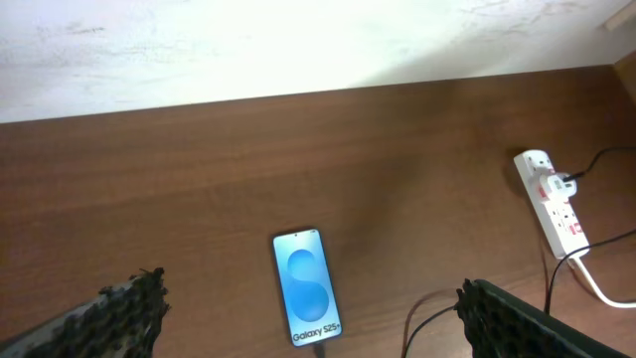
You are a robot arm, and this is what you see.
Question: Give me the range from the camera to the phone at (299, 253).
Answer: 0.489 m

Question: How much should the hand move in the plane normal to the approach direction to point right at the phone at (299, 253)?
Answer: left by 0.029 m, down by 0.243 m

